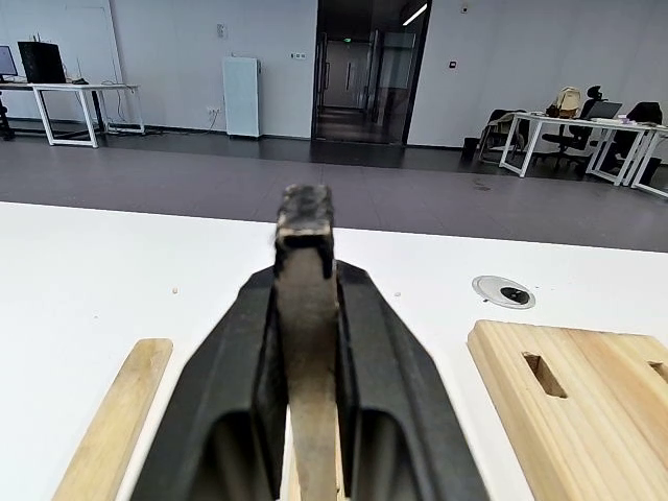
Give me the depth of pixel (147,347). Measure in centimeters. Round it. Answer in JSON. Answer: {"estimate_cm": 22}
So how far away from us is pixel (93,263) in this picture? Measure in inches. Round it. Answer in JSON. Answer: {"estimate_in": 13}
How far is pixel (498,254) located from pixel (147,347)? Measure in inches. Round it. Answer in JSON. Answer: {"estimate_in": 17}
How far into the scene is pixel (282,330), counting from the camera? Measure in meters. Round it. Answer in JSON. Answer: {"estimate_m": 0.07}
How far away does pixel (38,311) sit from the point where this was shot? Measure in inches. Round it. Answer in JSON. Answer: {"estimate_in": 10}
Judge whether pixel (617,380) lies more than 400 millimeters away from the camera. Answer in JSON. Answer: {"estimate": false}
